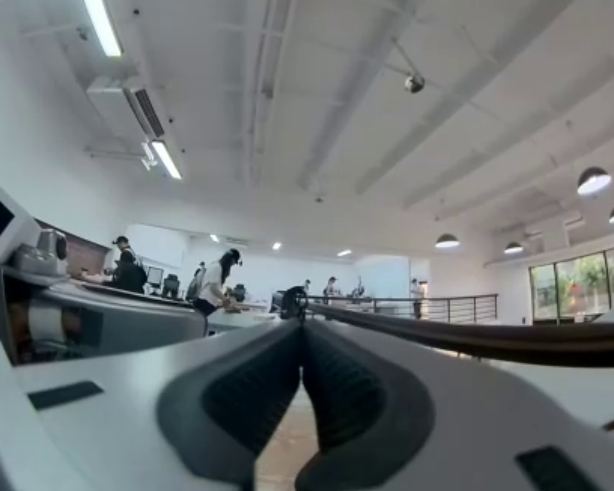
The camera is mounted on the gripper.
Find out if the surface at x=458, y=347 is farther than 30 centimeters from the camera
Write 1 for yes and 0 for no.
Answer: 1
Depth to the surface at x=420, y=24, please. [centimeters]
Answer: 157.3 centimeters
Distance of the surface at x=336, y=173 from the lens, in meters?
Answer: 5.082 meters
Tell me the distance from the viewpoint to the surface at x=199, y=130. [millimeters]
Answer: 3308 millimeters
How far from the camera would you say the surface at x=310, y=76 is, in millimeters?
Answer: 2409 millimeters
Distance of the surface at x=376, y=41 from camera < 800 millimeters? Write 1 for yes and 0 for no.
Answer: 0
